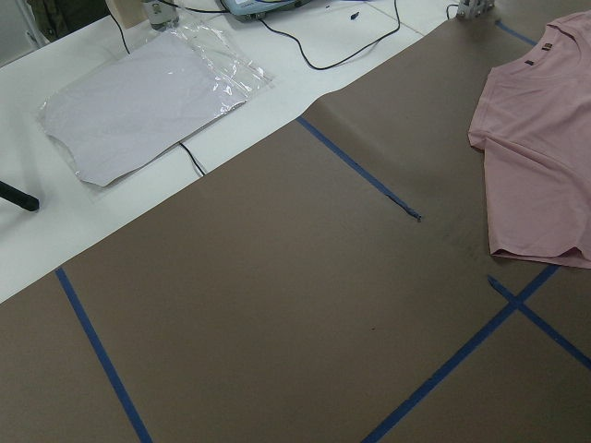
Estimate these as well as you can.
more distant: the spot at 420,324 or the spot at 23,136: the spot at 23,136
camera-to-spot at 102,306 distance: 52.9 centimeters
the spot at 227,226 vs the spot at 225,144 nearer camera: the spot at 227,226
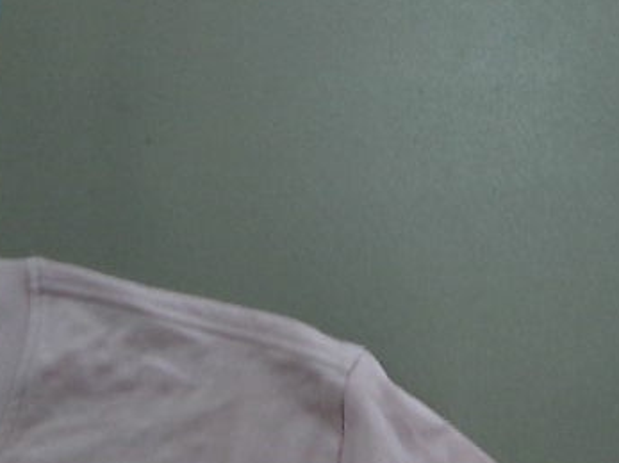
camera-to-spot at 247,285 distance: 33.0 centimeters
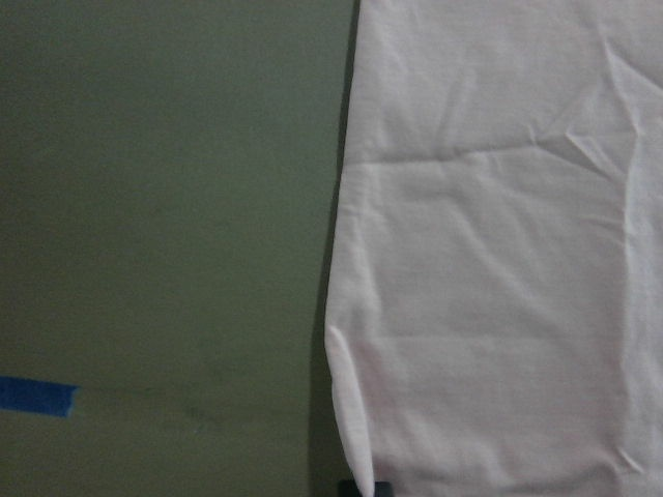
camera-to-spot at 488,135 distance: 17.2 centimeters
